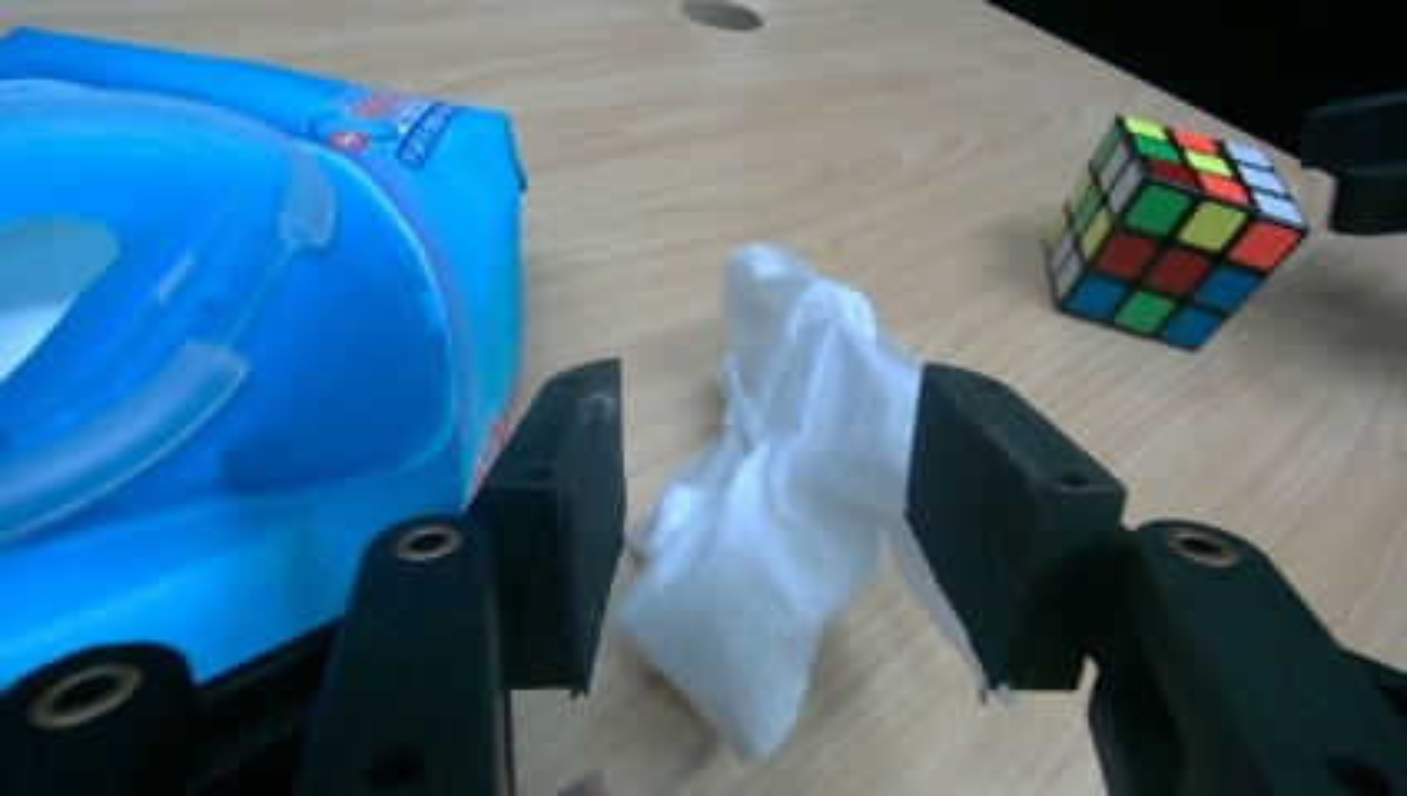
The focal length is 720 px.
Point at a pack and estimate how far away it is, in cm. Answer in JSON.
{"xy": [250, 333], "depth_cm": 10.7}
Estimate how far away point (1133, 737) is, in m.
0.066
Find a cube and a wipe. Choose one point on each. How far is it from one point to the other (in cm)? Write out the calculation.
Cube: pixel (1176, 233), depth ≈ 24.1 cm
Wipe: pixel (798, 399), depth ≈ 16.6 cm
Gap across the image ≈ 14.9 cm
Depth gap = 24.1 - 16.6 = 7.5 cm
Total distance = √(gap across the image² + depth gap²) = √(14.9² + 7.5²) = 16.7 cm
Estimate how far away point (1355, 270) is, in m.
0.342
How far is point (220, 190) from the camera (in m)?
0.119
